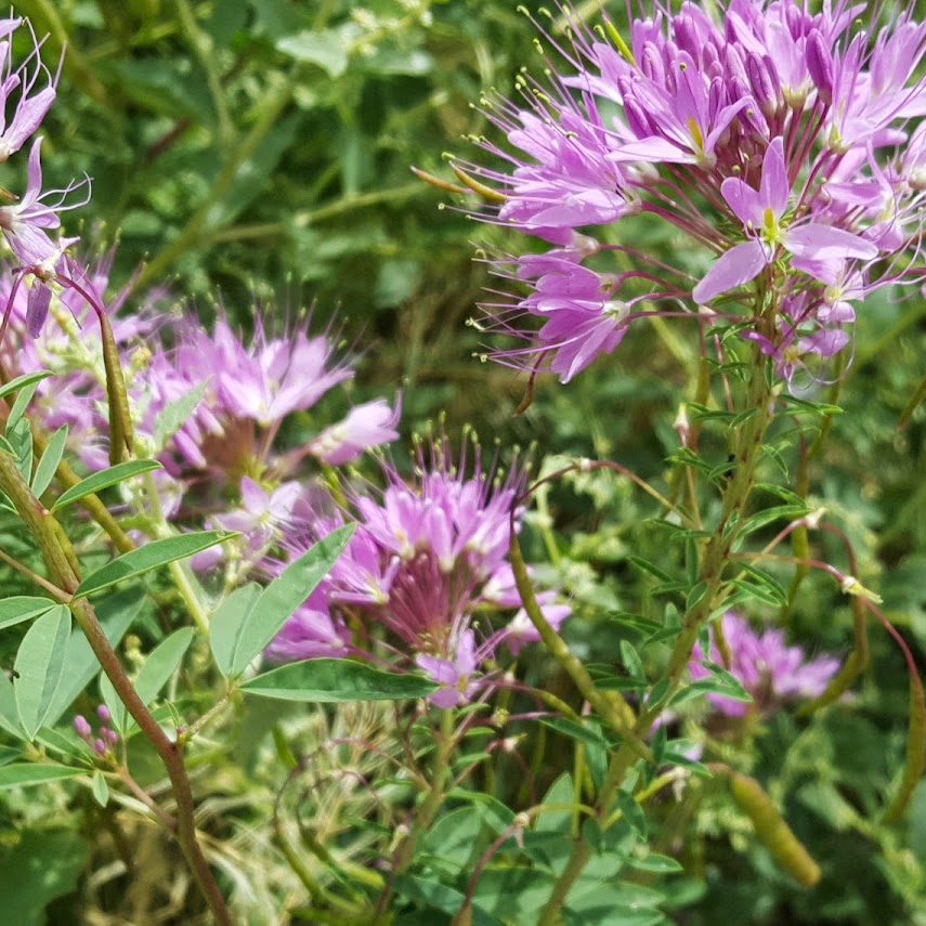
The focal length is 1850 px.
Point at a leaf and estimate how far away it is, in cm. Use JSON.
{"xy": [337, 683], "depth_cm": 29.6}
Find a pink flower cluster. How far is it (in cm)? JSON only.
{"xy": [741, 166], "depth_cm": 30.6}
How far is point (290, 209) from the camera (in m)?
0.496
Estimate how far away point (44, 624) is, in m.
0.289
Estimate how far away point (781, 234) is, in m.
0.291
